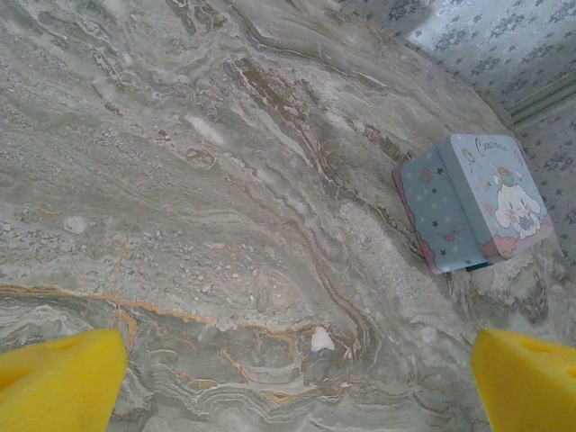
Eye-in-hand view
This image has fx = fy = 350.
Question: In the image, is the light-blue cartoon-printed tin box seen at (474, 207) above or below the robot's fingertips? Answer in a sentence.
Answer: In the image, the light-blue cartoon-printed tin box seen at (474, 207) is above the robot's fingertips.

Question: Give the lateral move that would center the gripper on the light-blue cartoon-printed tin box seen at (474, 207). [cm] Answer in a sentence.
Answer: The lateral move that lines the hand up with the light-blue cartoon-printed tin box seen at (474, 207) is 16.5 cm right.

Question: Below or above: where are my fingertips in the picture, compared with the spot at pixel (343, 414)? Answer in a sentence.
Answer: The fingertips appear above the spot at pixel (343, 414) in the picture.

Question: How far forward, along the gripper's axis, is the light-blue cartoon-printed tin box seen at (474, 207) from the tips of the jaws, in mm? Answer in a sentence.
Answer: Along where the gripper points, the separation between its tips and the light-blue cartoon-printed tin box seen at (474, 207) is 230 mm.

